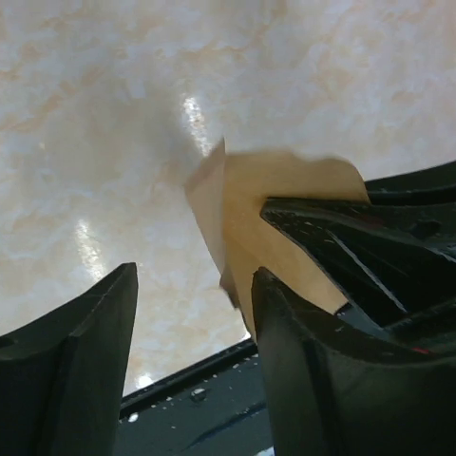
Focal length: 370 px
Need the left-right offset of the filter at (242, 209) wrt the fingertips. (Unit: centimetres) 2.4cm to the right.
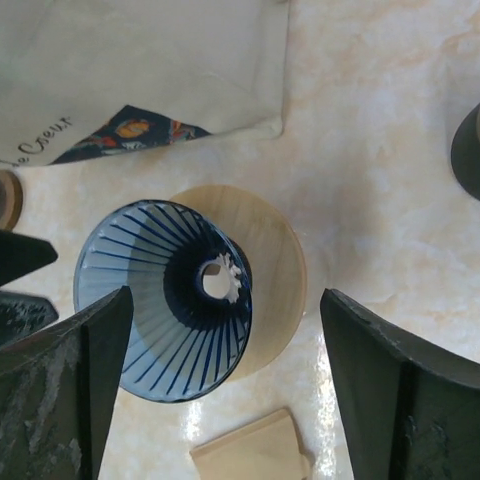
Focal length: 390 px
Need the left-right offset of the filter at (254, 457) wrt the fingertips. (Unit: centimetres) 2.0cm to the right.
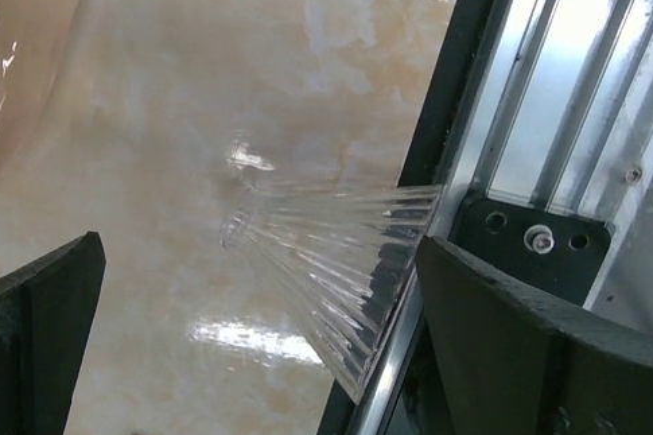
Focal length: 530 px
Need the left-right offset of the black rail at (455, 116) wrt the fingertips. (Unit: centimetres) 8.9cm to the right.
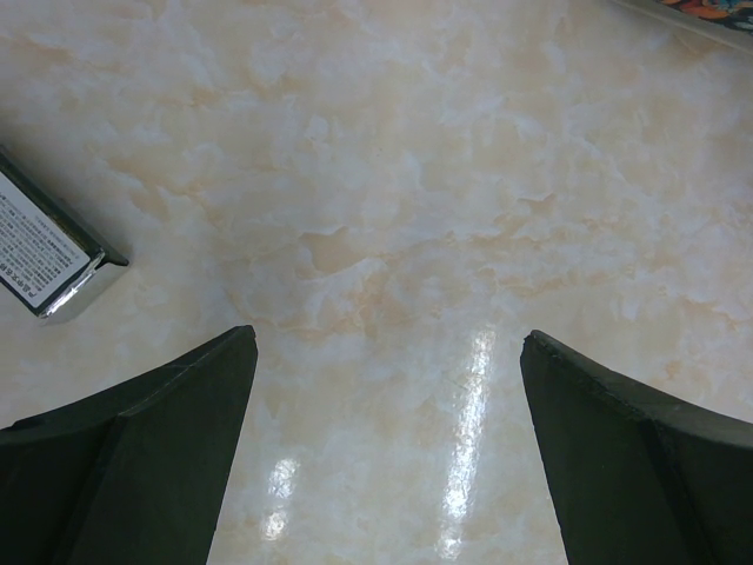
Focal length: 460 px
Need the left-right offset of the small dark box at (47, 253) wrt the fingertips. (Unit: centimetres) 16.9cm to the left.
